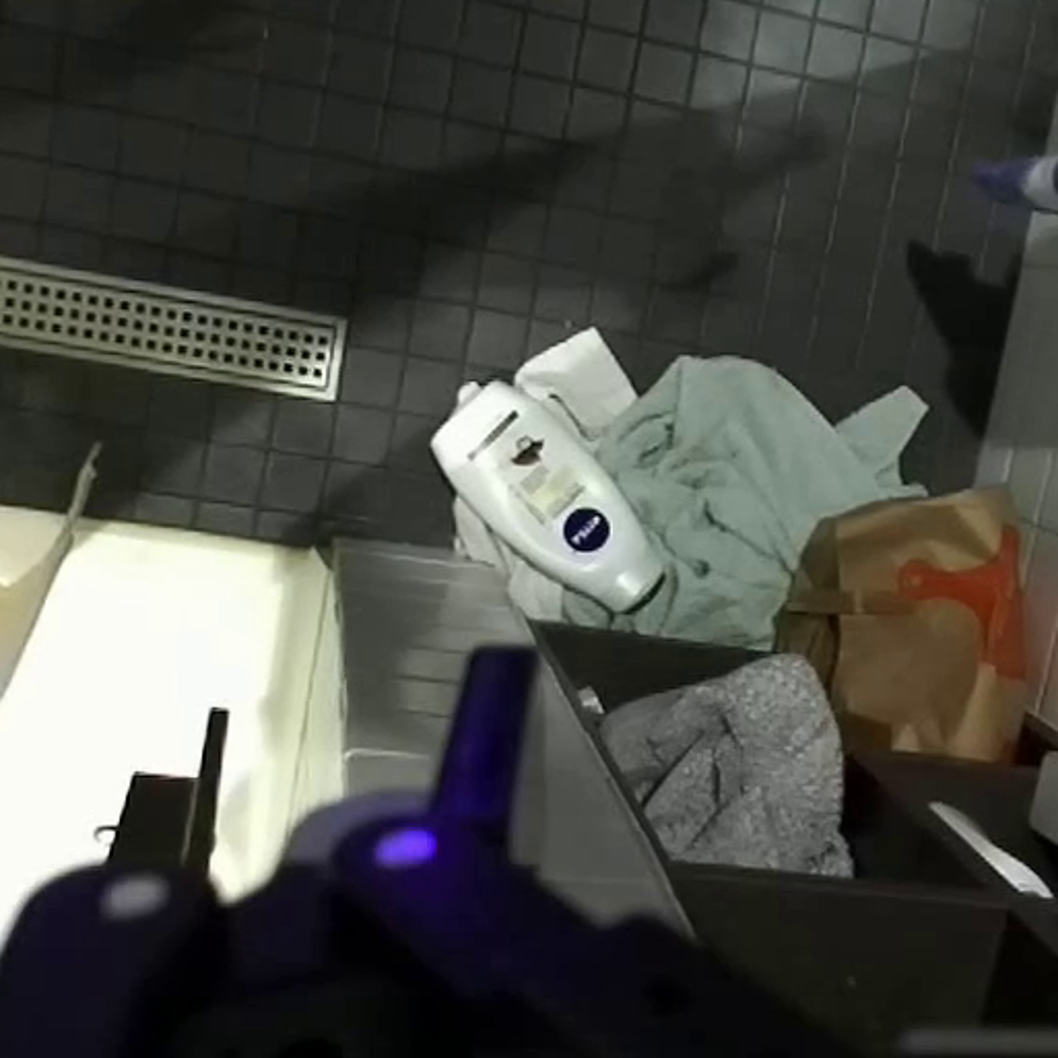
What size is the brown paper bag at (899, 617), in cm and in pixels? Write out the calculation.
Actual size ≈ 20.4 cm
Edges: (894, 502), (905, 749)
Size in the image = sqrt((905 - 894)^2 + (749 - 502)^2) = 247 px
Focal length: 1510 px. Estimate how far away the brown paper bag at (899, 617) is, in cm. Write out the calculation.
Distance = focal length * actual size / size in the image = 1510 * 20.4 / 247 = 124.7 cm
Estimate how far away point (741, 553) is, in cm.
136.7
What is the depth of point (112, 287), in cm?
126.1
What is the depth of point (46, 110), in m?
1.223
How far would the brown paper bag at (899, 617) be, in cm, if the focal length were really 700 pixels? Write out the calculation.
Distance = focal length * actual size / size in the image = 700 * 20.4 / 247 = 57.8 cm
